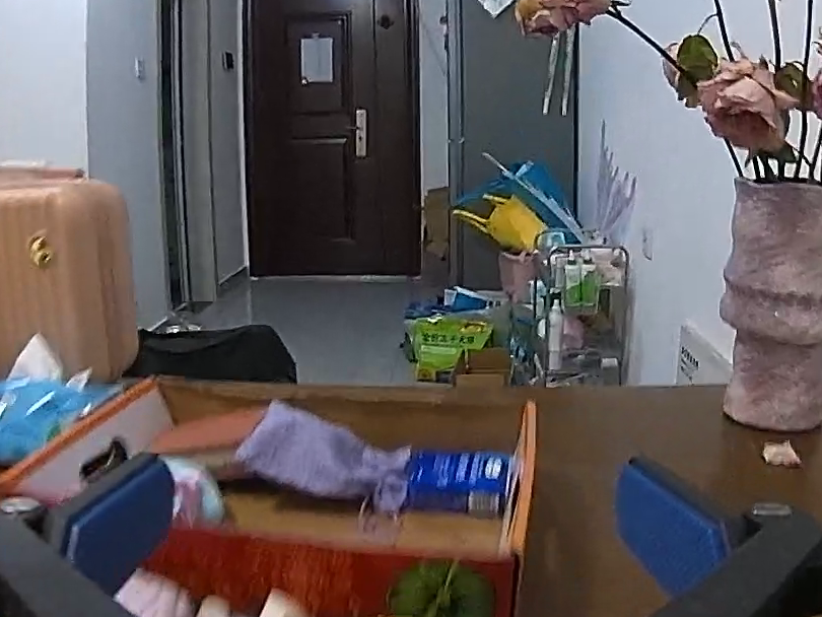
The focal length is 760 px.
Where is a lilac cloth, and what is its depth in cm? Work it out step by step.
Location: (296, 450)
Opposite edges: (252, 433), (406, 489)
Span in pixels = √((406 − 252)² + (489 − 433)²) = 164 px
Real span ≈ 12.4 cm
Distance from the camera = focal length × real span ÷ span in pixels = 760 × 12.4 ÷ 164 = 57.5 cm
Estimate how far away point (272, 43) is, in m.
4.86
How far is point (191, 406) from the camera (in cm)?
64.2
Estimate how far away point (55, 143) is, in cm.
282.2
